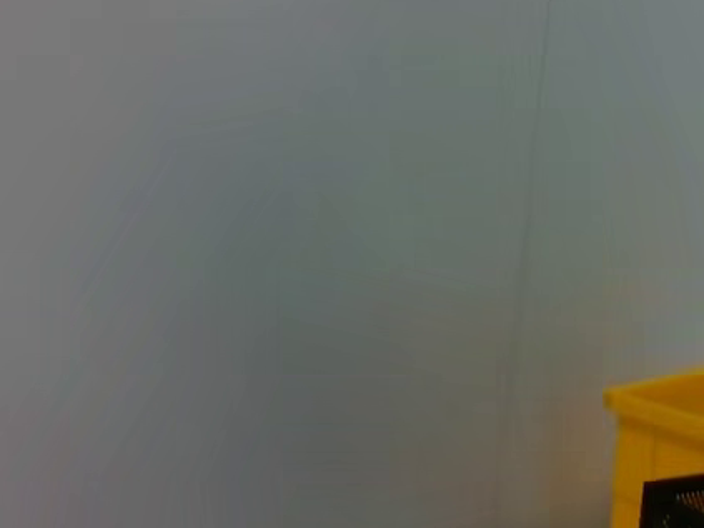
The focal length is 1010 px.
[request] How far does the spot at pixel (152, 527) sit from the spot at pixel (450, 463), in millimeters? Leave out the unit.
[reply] 185
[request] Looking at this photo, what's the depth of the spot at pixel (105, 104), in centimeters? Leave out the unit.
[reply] 40.5
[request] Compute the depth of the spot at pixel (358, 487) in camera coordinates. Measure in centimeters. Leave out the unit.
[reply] 53.3
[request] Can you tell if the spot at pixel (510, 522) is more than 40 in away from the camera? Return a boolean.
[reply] False
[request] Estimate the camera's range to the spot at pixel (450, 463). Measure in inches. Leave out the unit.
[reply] 22.6
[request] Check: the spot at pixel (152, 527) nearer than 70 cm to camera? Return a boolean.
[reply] True
